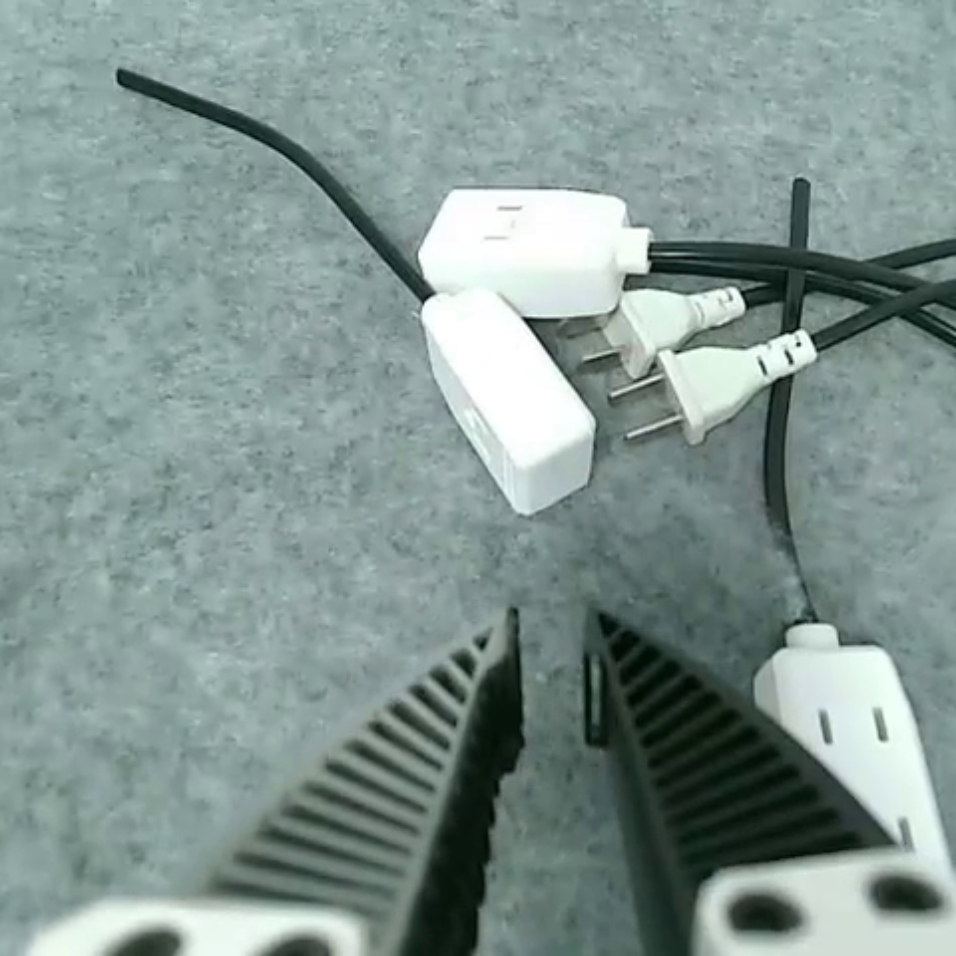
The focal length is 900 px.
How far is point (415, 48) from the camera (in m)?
0.277
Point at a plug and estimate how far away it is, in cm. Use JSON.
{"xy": [710, 383], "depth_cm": 22.2}
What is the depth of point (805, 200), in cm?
26.1
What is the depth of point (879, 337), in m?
0.251
